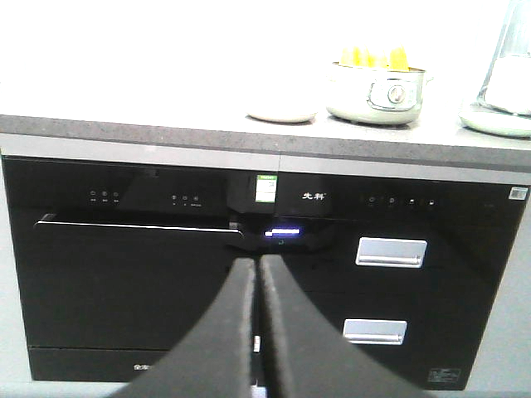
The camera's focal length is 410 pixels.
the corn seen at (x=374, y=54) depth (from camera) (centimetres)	112.0
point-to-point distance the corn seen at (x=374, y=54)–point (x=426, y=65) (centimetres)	45.2
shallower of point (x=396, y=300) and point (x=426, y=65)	point (x=396, y=300)
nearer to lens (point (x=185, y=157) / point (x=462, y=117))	point (x=185, y=157)
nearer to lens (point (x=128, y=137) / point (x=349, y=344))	point (x=349, y=344)
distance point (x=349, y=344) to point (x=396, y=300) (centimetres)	107.4
